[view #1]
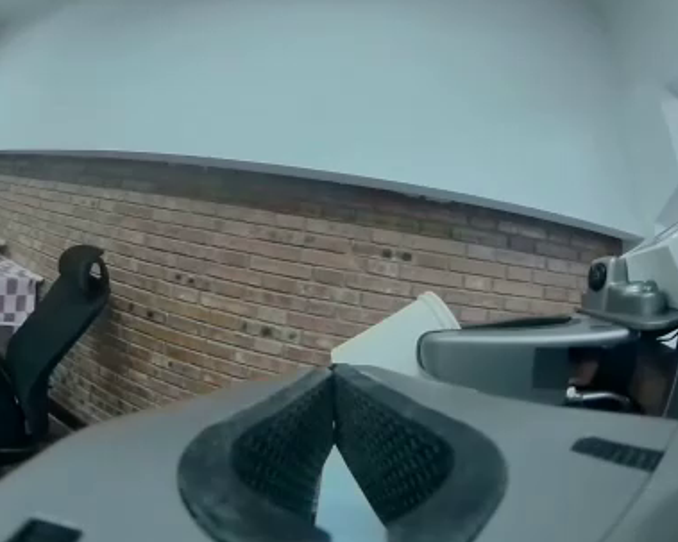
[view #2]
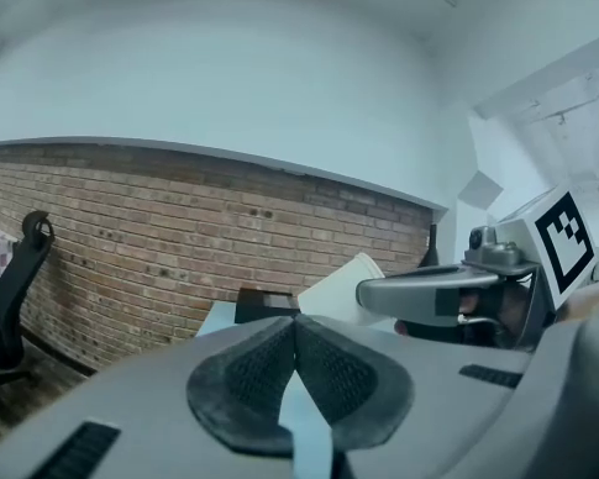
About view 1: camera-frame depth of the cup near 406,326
0.165 m

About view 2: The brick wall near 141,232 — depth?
0.727 m

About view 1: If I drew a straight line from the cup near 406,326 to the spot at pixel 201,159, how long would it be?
1.007 m

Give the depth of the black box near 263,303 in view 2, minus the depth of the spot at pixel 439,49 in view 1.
-0.127 m

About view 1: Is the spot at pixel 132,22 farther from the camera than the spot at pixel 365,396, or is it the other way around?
the spot at pixel 132,22

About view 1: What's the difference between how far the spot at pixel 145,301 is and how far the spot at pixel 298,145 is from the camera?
0.142 m

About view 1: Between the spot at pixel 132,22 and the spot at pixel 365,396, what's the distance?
1.947 m

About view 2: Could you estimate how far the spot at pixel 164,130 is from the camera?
0.618 m

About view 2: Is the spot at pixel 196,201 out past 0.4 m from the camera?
yes

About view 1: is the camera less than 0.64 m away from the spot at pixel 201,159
no

